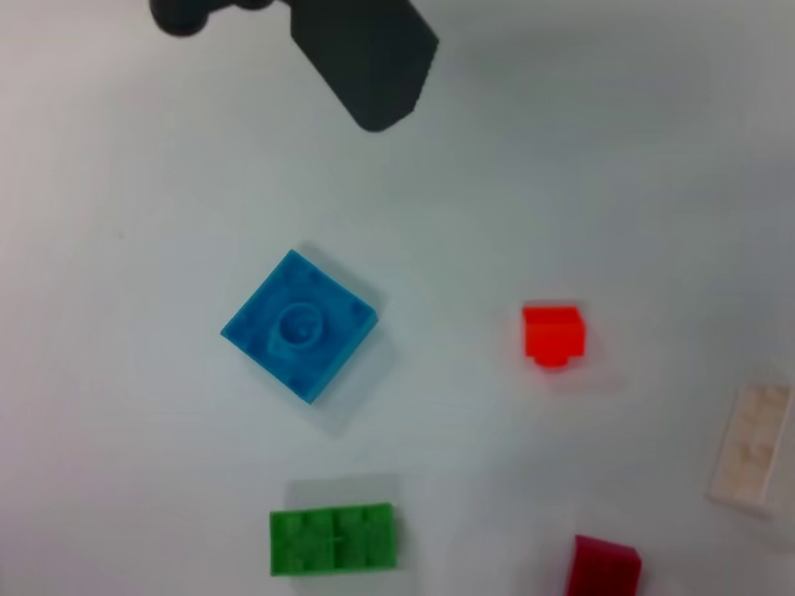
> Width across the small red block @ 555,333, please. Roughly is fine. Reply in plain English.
Best guess: 16 millimeters.
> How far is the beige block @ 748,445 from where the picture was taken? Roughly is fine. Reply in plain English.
About 191 millimeters from the camera.
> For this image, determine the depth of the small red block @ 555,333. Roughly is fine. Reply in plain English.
Roughly 200 millimeters from the viewpoint.
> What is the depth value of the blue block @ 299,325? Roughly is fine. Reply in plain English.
About 210 millimeters from the camera.
